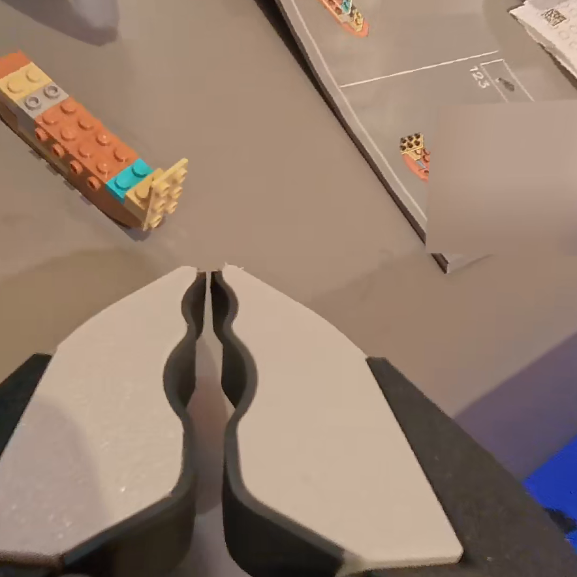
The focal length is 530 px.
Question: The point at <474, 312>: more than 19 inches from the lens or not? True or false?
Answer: false

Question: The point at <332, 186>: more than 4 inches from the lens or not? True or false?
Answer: true

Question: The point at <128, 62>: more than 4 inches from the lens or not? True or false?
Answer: true

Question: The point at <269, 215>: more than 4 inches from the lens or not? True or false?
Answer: true

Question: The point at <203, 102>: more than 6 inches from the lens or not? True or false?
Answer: true

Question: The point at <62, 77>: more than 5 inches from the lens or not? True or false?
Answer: true

